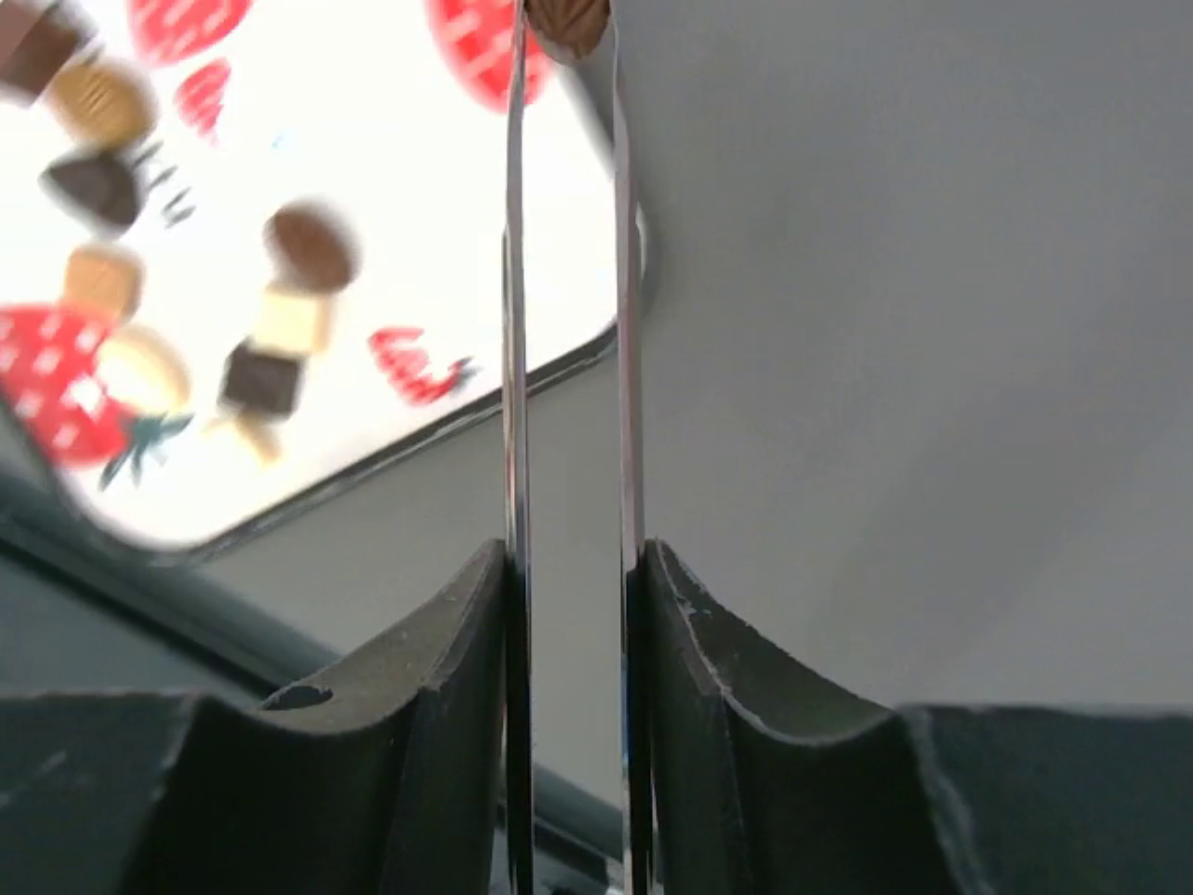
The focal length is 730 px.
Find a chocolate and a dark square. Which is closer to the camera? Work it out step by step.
Chocolate: pixel (263, 381), depth: about 29.3 cm
Dark square: pixel (40, 45), depth: about 26.4 cm
Comparison: 26.4 < 29.3
Answer: dark square
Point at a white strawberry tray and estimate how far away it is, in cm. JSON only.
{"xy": [358, 107], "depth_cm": 27.8}
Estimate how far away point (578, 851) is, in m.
0.367
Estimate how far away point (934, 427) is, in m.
0.311
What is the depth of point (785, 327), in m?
0.301
